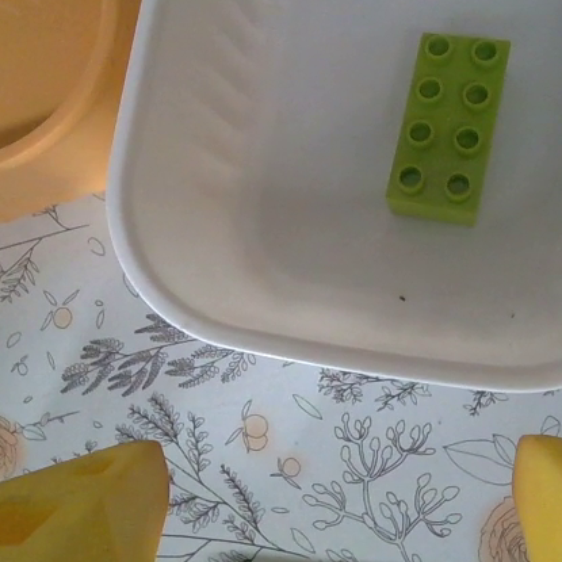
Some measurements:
Suppose the picture is rotated 360 degrees. Which side of the gripper would the lime green brick at x=458, y=81 then be on, left or right? -> right
Swinging the camera right or left would put the lime green brick at x=458, y=81 closer to the centre of view. Which is it? -> right
